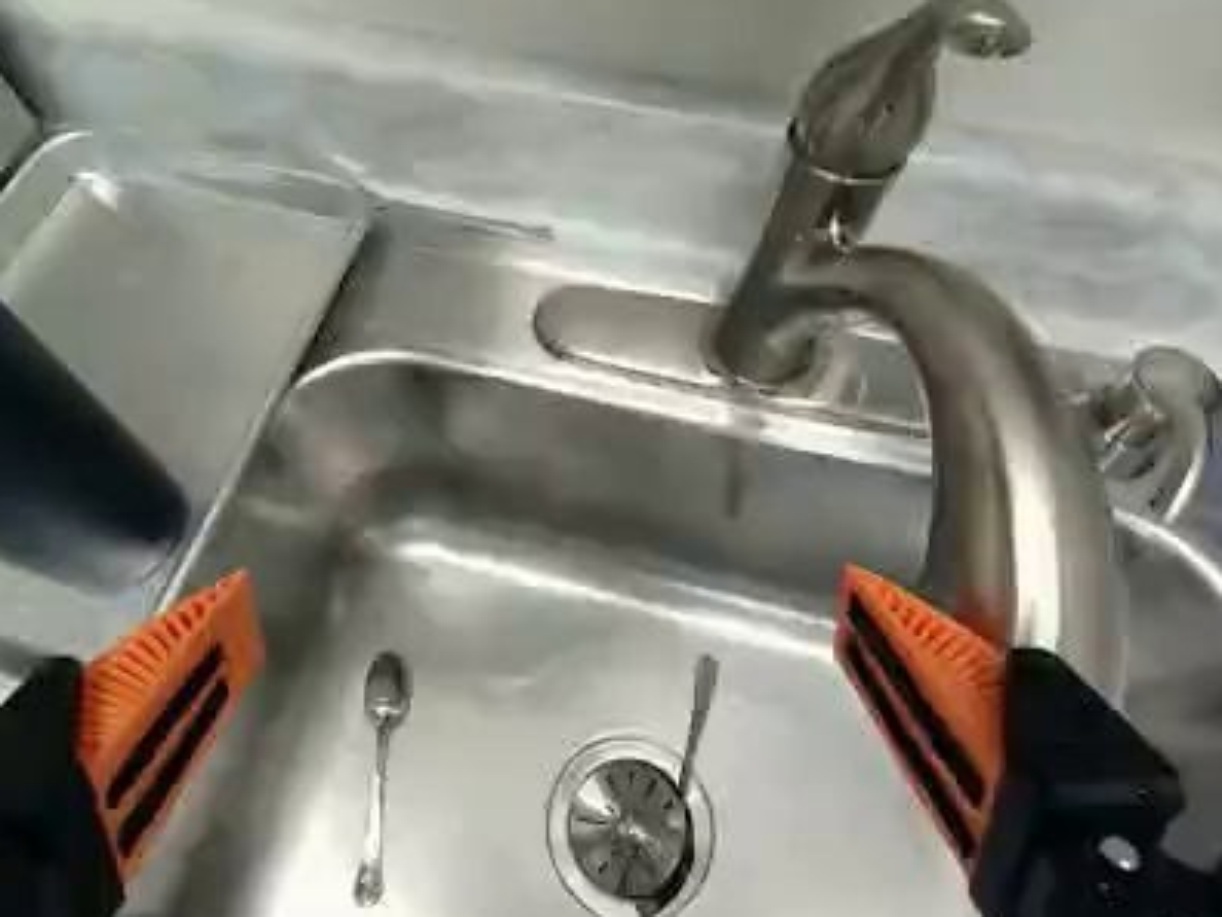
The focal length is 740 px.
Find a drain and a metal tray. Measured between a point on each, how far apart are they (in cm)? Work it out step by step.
Drain: at (618, 829), depth: about 49.9 cm
Metal tray: at (180, 273), depth: about 46.9 cm
Offset in the image plane: about 46.5 cm
Depth offset = 49.9 - 46.9 = 3.0 cm
Total distance = sqrt(offset in the image plane^2 + depth offset^2) = sqrt(46.5^2 + 3.0^2) = 46.6 cm
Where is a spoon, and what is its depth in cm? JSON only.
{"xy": [384, 696], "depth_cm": 53.3}
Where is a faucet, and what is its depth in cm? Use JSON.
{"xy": [1022, 526], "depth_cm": 17.4}
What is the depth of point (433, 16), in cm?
41.6
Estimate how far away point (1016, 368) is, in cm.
18.7
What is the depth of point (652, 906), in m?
0.478
